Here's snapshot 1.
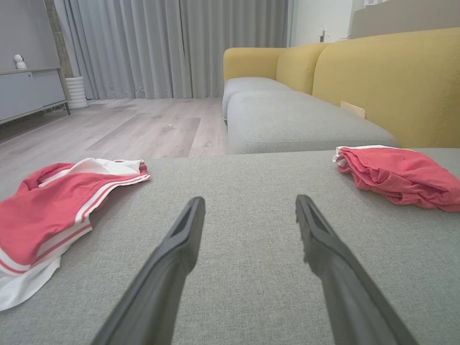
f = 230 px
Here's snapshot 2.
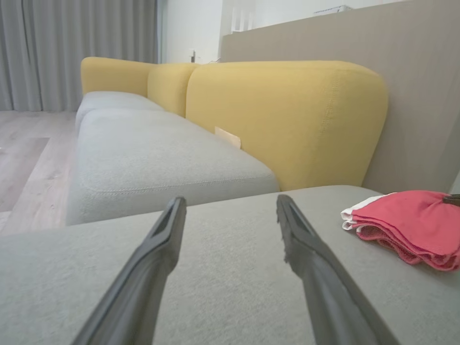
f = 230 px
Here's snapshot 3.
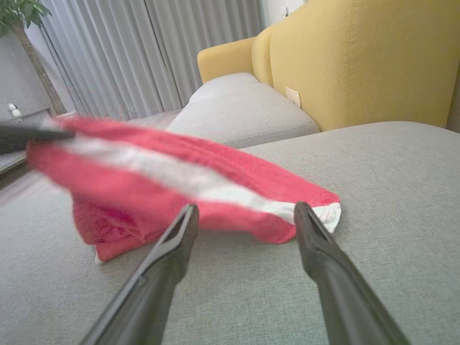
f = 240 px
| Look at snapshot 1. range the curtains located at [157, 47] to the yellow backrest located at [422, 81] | 12.1 ft |
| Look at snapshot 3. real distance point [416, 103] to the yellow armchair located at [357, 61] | 0.6 ft |
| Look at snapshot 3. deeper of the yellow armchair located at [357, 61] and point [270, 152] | the yellow armchair located at [357, 61] |
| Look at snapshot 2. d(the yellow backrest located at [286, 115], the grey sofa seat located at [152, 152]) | 1.4 ft |
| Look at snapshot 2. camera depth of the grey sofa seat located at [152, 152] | 2.2 ft |
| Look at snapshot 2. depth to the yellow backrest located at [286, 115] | 2.5 ft |
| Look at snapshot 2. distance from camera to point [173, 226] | 0.3 ft |
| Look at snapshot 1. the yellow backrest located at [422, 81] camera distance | 2.3 ft |
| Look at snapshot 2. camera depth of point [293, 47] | 3.8 ft |
